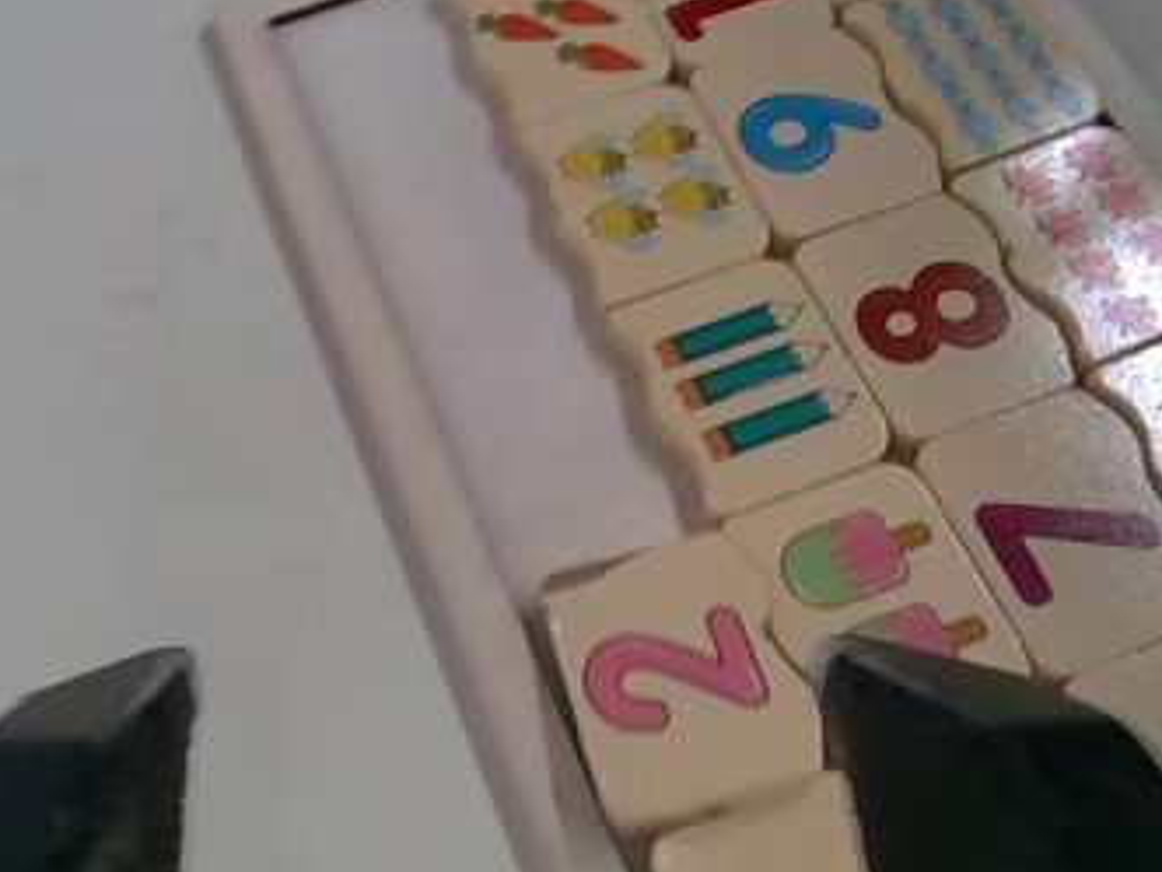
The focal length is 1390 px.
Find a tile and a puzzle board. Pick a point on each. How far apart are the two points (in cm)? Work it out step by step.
Tile: pixel (1086, 555), depth ≈ 17.9 cm
Puzzle board: pixel (985, 390), depth ≈ 19.0 cm
Difference in the image plane ≈ 2.4 cm
Depth difference = 19.0 − 17.9 = 1.1 cm
Straight-line distance = √(difference in the image plane² + depth difference²) = √(2.4² + 1.1²) = 2.6 cm
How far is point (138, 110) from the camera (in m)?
0.229
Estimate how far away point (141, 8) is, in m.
0.239
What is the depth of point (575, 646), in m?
0.178
